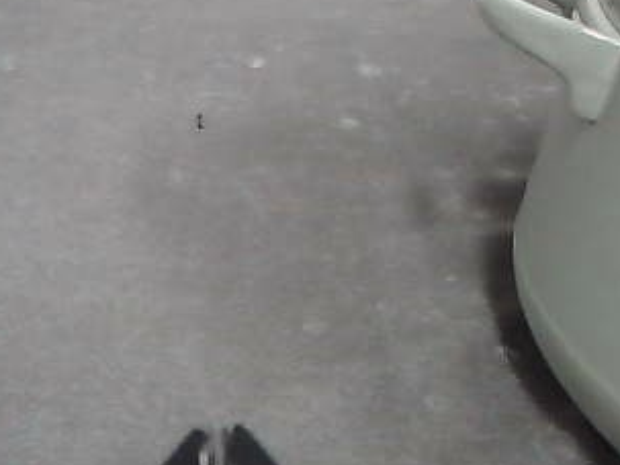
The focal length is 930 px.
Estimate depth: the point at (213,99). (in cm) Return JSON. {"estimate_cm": 49.7}
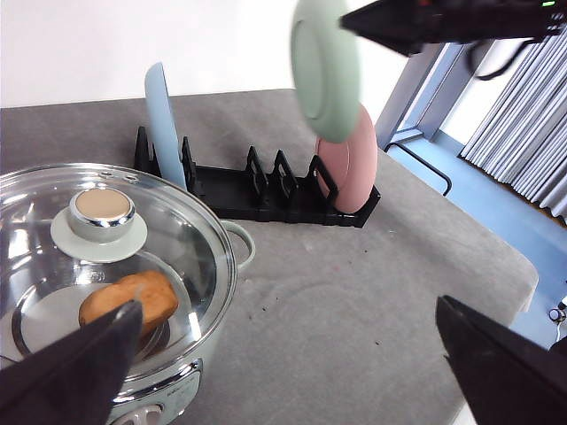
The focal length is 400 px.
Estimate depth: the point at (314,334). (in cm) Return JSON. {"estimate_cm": 54.0}
